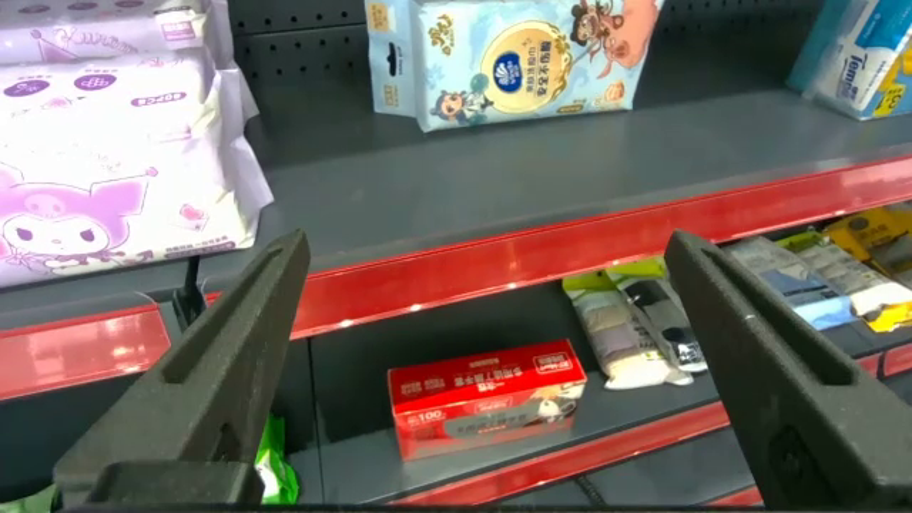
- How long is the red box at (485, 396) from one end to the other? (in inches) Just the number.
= 9.4
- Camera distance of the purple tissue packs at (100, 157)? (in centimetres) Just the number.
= 24.2
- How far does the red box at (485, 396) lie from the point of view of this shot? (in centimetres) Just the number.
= 55.1
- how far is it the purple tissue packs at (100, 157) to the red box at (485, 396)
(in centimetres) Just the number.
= 43.7
